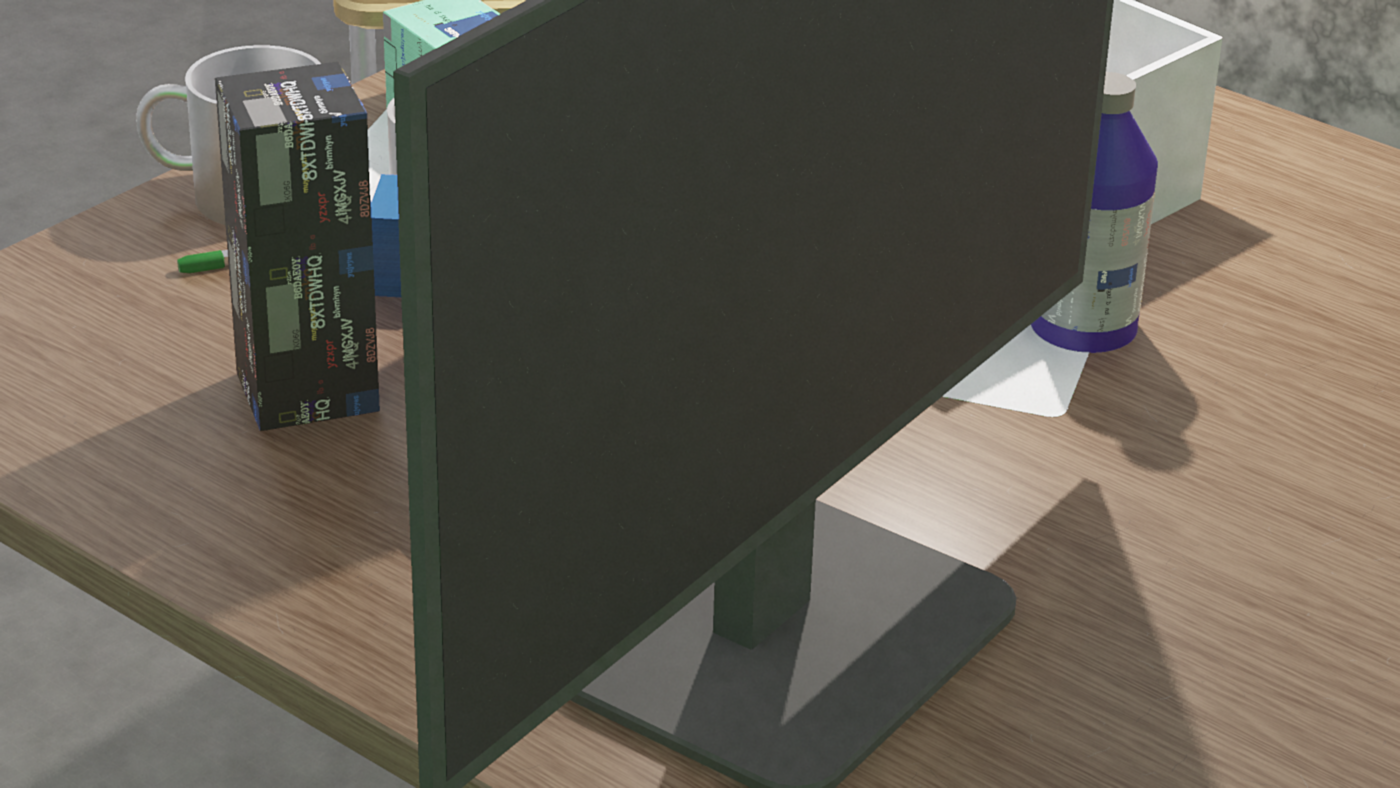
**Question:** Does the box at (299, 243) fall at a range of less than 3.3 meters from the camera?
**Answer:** Yep.

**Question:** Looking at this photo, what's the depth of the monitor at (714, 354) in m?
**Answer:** About 1.35 meters.

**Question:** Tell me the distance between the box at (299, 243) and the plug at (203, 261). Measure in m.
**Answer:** About 0.22 meters.

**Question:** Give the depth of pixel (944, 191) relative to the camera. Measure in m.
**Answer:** About 1.49 meters.

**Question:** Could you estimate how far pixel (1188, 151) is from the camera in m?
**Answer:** About 1.92 meters.

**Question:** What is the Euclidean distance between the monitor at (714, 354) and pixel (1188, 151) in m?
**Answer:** About 0.67 meters.

